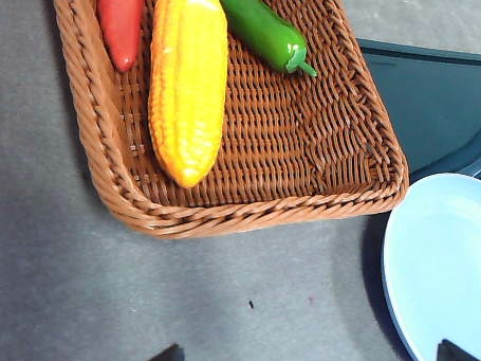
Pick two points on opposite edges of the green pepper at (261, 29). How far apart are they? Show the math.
True span ≈ 3.1 cm
Edges: (248, 47), (275, 13)
Apparent span = √((275 − 248)² + (47 − 13)²) = 43 px
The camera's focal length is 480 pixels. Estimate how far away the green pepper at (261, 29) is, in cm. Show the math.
Distance = focal length × true span ÷ apparent span = 480 × 3.1 ÷ 43 = 34.6 cm
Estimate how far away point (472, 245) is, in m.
0.42
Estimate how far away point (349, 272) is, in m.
0.35
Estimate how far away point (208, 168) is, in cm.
28.6
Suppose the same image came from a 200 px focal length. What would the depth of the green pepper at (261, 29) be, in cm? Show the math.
Distance = focal length × true span ÷ apparent span = 200 × 3.1 ÷ 43 = 14.4 cm
